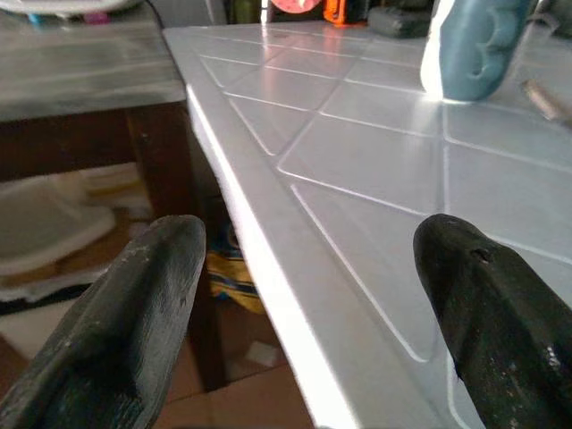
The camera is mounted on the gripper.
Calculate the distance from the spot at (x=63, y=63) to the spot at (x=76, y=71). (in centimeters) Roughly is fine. 4 cm
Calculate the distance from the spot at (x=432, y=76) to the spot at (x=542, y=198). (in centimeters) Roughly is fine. 18 cm
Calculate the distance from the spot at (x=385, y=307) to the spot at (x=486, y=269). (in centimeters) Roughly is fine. 8 cm
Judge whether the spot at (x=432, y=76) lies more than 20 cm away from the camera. Yes
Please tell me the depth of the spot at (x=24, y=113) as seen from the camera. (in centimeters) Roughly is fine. 34 cm
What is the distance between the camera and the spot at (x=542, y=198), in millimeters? 215 mm
